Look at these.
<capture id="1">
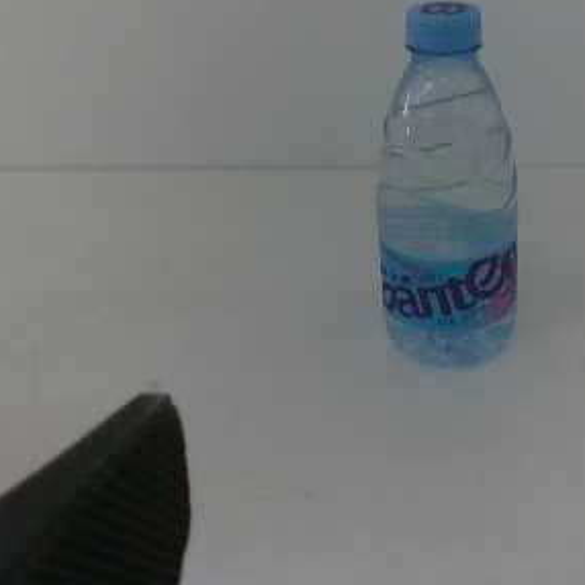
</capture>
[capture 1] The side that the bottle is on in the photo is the right.
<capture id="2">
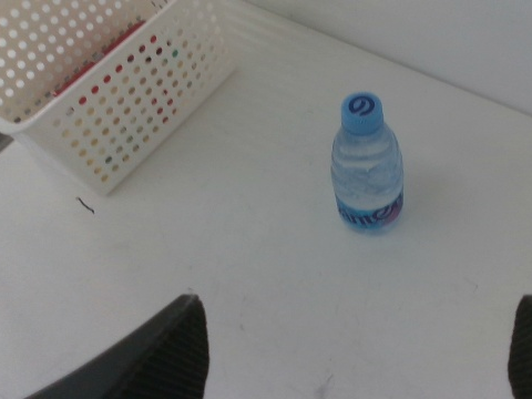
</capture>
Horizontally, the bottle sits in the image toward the right.
